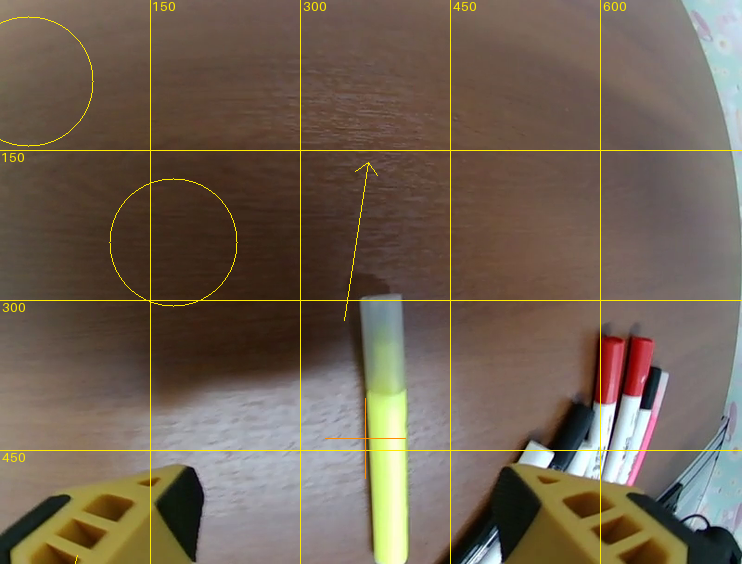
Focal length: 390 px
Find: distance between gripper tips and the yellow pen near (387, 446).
~5.7 cm
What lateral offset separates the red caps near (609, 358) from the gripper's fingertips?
14.2 cm to the right
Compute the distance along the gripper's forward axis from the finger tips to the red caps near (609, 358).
~8.5 cm
